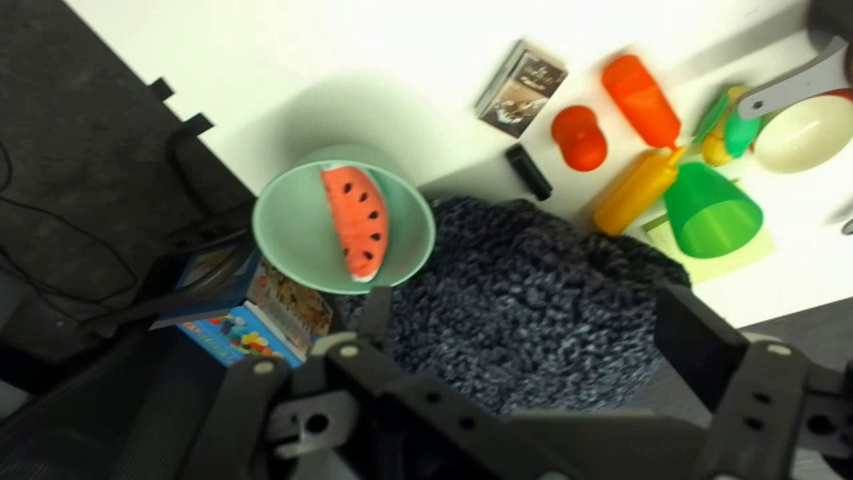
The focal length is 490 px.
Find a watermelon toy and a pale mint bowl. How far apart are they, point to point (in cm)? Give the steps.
Watermelon toy: pixel (358, 223), depth ≈ 48.4 cm
Pale mint bowl: pixel (289, 231), depth ≈ 49.1 cm
Offset in the image plane ≈ 7.1 cm
Depth offset = 49.1 - 48.4 = 0.7 cm
Straight-line distance = √(offset in the image plane² + depth offset²) = √(7.1² + 0.7²) = 7.1 cm
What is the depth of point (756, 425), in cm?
8.4
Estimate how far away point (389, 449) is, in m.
0.097
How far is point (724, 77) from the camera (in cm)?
45.2
